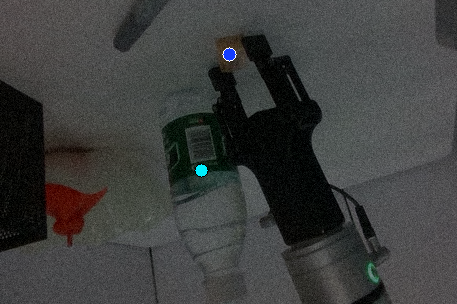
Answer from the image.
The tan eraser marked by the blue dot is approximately 2 centimeters in width.
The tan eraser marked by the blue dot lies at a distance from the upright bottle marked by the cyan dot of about 9 centimeters.
